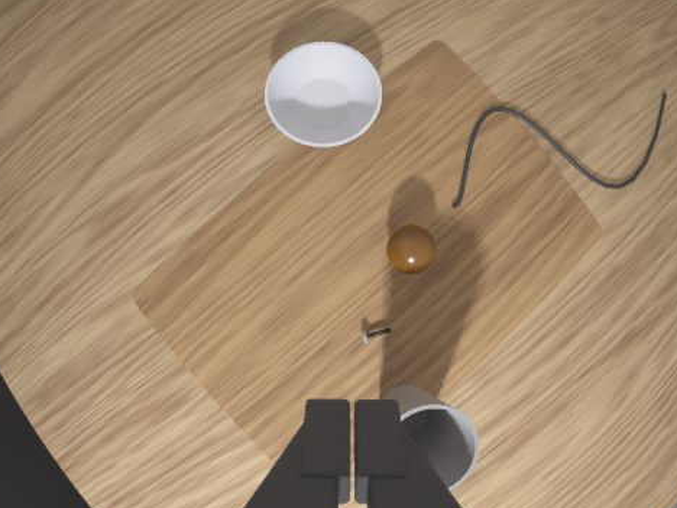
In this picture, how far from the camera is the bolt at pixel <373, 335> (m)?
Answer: I'd estimate 0.391 m.
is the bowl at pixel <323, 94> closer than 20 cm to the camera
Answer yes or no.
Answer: No.
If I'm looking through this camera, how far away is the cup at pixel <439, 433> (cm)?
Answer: Estimated at 35.8 cm.
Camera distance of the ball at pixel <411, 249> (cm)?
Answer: It's about 36.2 cm away.
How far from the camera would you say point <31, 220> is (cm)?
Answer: I'd say 39.7 cm.
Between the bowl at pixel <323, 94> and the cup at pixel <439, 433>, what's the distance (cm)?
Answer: approx 32.1 cm
